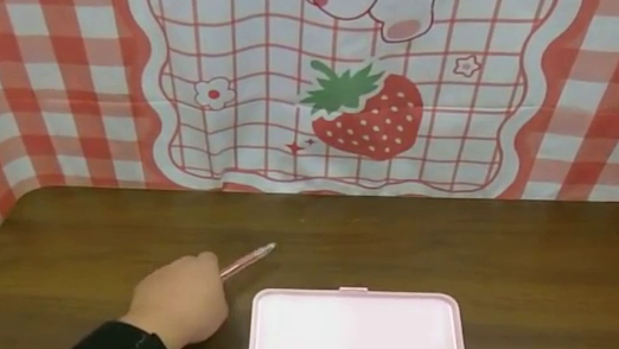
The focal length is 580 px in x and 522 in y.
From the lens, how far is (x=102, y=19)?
0.602 m

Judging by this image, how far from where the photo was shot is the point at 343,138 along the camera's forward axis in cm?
69.7

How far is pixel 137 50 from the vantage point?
0.628 metres

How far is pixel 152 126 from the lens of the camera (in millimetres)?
706

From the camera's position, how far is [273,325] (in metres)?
0.557

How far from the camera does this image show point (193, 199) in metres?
0.772

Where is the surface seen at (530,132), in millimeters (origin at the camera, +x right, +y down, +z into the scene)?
(249, -52, 689)

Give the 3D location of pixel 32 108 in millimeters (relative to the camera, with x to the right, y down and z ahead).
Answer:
(-345, -90, 686)

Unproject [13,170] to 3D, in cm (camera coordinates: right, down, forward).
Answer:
(-39.6, -0.6, 73.4)

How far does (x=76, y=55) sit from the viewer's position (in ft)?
2.070

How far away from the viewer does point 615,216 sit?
0.734 m

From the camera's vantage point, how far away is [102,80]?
0.657 metres

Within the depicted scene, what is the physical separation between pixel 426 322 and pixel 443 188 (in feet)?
0.781
